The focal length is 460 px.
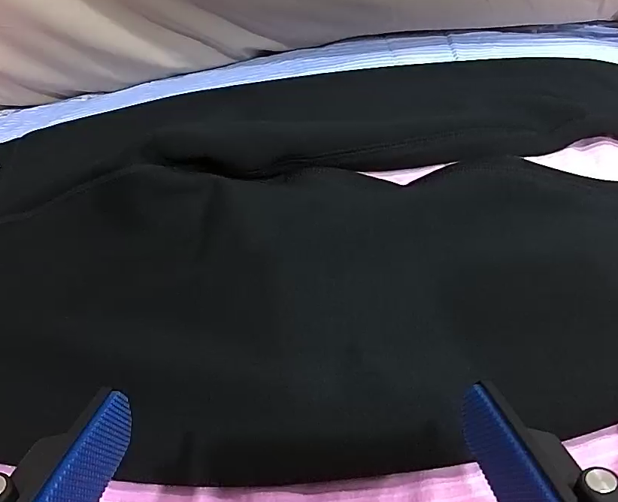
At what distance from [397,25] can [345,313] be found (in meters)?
0.366

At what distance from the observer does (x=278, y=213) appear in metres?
0.279

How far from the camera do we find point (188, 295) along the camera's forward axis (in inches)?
9.38

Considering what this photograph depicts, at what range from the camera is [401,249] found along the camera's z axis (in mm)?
253

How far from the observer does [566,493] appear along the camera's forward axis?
67 mm

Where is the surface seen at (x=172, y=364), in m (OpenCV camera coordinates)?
(-0.064, 0.053, 0.208)

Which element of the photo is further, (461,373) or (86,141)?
(86,141)

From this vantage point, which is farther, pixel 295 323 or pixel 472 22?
pixel 472 22

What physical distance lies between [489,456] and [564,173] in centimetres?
26.5

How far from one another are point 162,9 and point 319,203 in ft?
0.987

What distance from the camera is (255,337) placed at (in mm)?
218

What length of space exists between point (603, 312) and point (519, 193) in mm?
99

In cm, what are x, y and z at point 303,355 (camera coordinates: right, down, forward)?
(-0.2, 4.7, 20.9)

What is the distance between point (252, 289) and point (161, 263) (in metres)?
0.059

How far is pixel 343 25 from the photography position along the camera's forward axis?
0.451 meters

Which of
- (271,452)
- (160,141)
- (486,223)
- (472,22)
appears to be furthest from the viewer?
(472,22)

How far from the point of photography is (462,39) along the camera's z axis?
18.59 inches

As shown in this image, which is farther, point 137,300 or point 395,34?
point 395,34

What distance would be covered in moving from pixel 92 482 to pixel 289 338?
0.137m

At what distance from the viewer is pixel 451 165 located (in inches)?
12.04

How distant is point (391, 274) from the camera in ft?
0.791

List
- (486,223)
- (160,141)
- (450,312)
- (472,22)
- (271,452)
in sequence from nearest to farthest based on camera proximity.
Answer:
(271,452)
(450,312)
(486,223)
(160,141)
(472,22)

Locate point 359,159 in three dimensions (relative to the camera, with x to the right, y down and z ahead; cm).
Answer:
(3.4, -6.2, 31.1)
